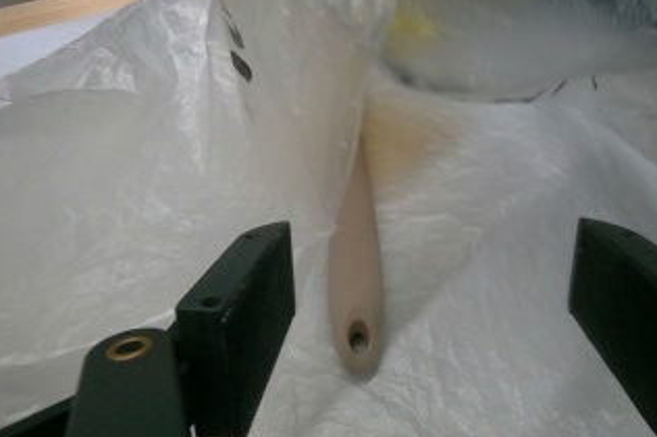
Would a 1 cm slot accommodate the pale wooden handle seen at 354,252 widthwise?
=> no
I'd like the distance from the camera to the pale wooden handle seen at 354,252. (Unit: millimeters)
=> 194
